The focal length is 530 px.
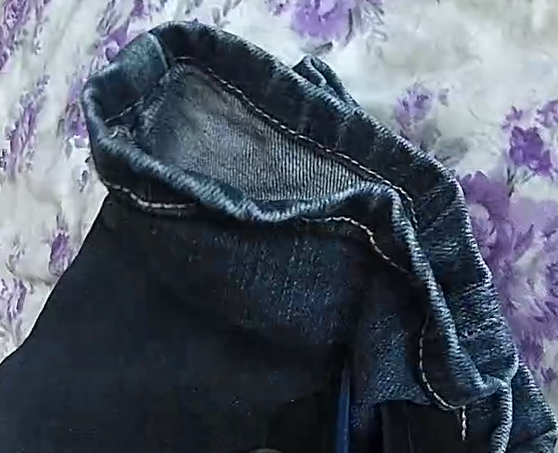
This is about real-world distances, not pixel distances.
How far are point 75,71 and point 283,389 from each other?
17.4cm

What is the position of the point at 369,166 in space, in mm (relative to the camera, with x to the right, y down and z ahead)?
(18, -12, 105)

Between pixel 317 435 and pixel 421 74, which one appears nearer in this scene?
pixel 317 435

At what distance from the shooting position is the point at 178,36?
11.9cm

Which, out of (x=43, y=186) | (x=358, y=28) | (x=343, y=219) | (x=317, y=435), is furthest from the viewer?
(x=43, y=186)

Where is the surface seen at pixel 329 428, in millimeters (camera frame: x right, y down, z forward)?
(8, 33, 83)

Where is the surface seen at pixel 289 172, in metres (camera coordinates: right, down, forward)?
(0.002, -0.011, 0.110)

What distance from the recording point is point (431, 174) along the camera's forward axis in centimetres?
10.0

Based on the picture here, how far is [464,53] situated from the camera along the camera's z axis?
4.21 inches

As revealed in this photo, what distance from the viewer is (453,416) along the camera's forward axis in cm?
8.3

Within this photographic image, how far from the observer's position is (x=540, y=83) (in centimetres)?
9.5

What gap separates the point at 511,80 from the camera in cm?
10.0

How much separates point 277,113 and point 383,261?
3.9 centimetres

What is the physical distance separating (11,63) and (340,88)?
24.0 centimetres

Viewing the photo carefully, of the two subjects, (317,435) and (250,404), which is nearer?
(317,435)

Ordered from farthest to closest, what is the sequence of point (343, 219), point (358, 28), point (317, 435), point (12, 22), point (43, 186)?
1. point (12, 22)
2. point (43, 186)
3. point (358, 28)
4. point (343, 219)
5. point (317, 435)

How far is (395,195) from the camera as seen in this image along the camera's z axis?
0.100 meters

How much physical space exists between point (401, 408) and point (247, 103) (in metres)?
0.072

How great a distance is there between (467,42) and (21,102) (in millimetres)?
234

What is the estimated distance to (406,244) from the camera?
97 mm

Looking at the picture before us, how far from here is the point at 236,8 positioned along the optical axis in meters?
0.155

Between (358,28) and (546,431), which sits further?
(358,28)
